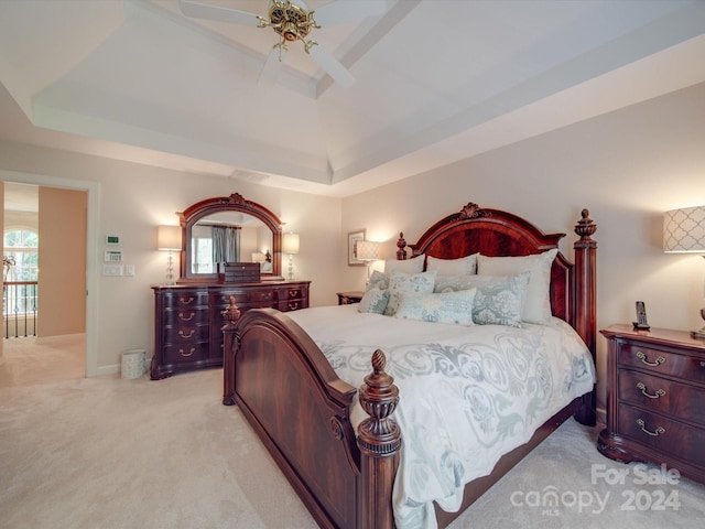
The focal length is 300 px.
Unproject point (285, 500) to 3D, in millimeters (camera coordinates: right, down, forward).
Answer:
(-347, 1229, 1553)

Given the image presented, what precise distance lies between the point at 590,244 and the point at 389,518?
7.88 feet

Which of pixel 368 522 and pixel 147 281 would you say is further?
pixel 147 281

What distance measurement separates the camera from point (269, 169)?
3.82 m

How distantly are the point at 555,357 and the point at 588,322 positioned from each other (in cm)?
72

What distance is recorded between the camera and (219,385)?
3.08 m

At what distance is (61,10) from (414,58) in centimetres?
253

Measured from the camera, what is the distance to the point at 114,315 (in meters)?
3.41

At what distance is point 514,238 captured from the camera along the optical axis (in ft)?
9.14

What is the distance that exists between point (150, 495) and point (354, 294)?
9.39 ft

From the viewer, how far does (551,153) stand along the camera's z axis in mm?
2645

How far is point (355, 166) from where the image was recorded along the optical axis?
3.91 metres

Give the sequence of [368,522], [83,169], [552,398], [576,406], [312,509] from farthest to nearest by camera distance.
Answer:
[83,169] → [576,406] → [552,398] → [312,509] → [368,522]

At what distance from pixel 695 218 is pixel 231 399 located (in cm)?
349

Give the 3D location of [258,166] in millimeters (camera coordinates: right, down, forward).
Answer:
(-1182, -1223, 3744)

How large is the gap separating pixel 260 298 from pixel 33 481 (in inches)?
93.3

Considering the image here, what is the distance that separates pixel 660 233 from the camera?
6.88 ft

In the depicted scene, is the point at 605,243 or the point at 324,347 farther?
the point at 605,243

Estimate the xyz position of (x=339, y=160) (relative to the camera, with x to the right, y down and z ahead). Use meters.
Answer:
(-0.17, -1.44, 4.12)

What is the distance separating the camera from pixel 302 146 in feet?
13.0

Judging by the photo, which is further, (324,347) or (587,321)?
(587,321)

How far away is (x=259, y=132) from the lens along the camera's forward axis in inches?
142

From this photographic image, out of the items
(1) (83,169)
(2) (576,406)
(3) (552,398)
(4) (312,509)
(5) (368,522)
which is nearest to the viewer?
(5) (368,522)
